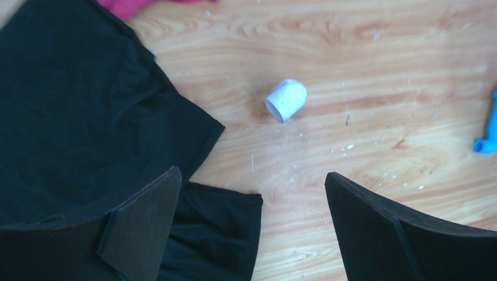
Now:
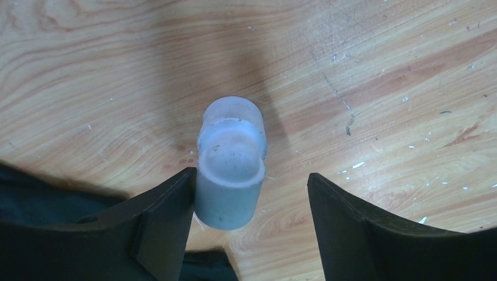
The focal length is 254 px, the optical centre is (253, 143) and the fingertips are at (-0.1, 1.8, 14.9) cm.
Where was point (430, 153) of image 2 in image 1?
[384, 151]
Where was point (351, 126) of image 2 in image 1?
[348, 120]
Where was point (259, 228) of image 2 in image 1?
[287, 181]
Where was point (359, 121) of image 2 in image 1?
[351, 118]
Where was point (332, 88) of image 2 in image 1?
[341, 97]
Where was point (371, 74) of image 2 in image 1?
[359, 96]
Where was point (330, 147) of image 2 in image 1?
[337, 129]
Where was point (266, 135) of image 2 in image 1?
[307, 111]
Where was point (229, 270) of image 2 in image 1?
[258, 224]
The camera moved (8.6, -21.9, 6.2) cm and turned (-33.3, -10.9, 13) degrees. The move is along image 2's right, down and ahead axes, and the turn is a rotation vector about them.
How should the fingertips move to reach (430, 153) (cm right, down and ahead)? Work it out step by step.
In image 1: (384, 151)
Lens distortion: small
With the camera's turn undone = (384, 151) rotated by (33.3, 10.9, -13) degrees = (473, -77)
Disparity in y = -77 - 153 = -230 px
Pixels from centre = -77 - 143 = -220 px
Depth = (focal length * move down - pixels from centre * move ahead) / disparity = (254 * (-21.9) - (-220) * 6.2) / (-230) = (-5562.6 - (-1364)) / (-230) = -4198.6 / (-230) = 18.3 cm
Right of the camera ~ 13.0 cm
Down from the camera ~ 0.8 cm
Offset = (right, down, depth) - fingertips = (13.0, 0.8, 18.3) - (-0.1, 1.8, 14.9) = (13.1, -1.0, 3.4) cm
Would closing now pinch that exact spot? no
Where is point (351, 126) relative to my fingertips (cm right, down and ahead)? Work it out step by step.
In image 1: (348, 120)
Lens distortion: small
With the camera's turn undone = (348, 120) rotated by (33.3, 10.9, -13) degrees = (420, -115)
Disparity in y = -115 - 126 = -241 px
Pixels from centre = -115 - 143 = -258 px
Depth = (focal length * move down - pixels from centre * move ahead) / disparity = (254 * (-21.9) - (-258) * 6.2) / (-241) = (-5562.6 - (-1599.6)) / (-241) = -3963 / (-241) = 16.4 cm
Right of the camera = (x - centre x) * depth / focal length = (351 - 253) * 16.4 / 254 = 6.3 cm
Down from the camera = (y - centre y) * depth / focal length = (126 - 143) * 16.4 / 254 = -1.1 cm
Offset = (right, down, depth) - fingertips = (6.3, -1.1, 16.4) - (-0.1, 1.8, 14.9) = (6.4, -2.9, 1.5) cm
Would closing now pinch that exact spot? no
